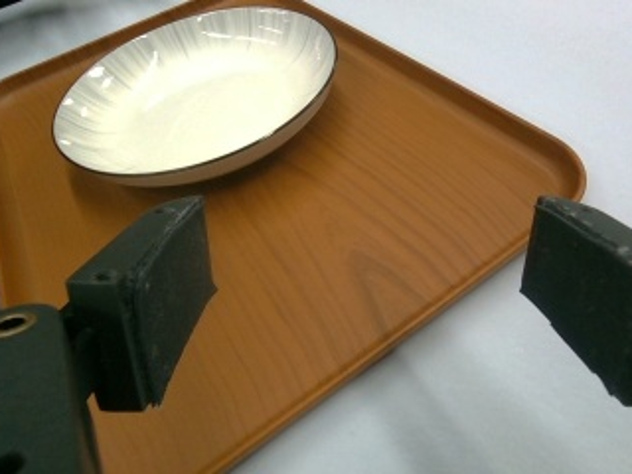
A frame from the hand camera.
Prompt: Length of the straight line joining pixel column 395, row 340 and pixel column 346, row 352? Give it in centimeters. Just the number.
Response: 2.1

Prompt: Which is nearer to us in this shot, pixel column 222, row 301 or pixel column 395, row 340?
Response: pixel column 395, row 340

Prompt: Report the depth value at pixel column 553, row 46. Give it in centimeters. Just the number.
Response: 28.0

